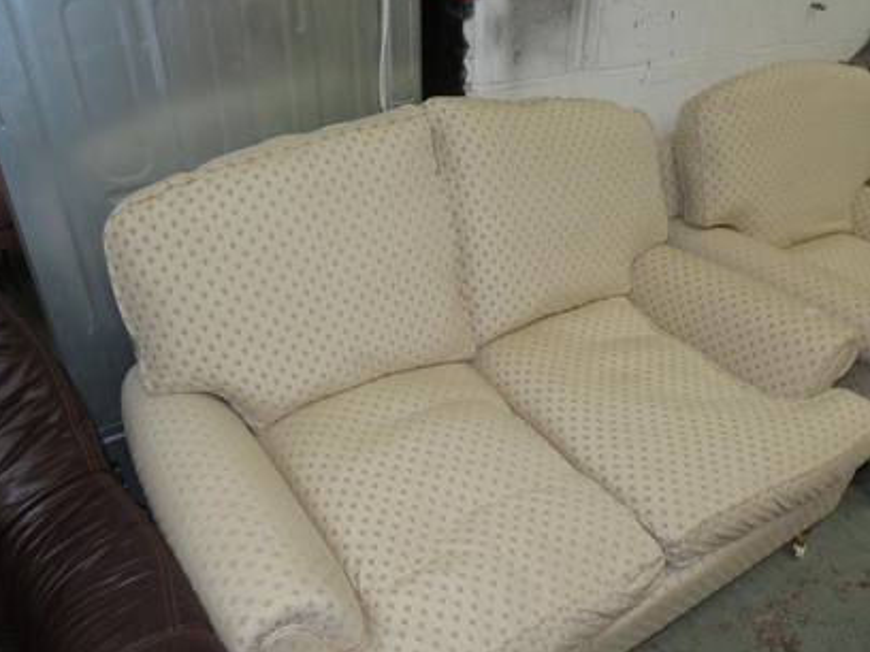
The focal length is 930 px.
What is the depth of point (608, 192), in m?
1.944
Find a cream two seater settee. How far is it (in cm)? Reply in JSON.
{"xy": [457, 414], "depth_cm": 167.0}
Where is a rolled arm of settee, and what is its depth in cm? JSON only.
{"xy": [242, 535], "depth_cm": 132.1}
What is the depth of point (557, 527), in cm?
149.5
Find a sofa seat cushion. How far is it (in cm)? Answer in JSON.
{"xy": [672, 427], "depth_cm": 169.2}
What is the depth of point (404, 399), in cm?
170.0
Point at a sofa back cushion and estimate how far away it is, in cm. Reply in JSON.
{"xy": [293, 269], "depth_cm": 156.0}
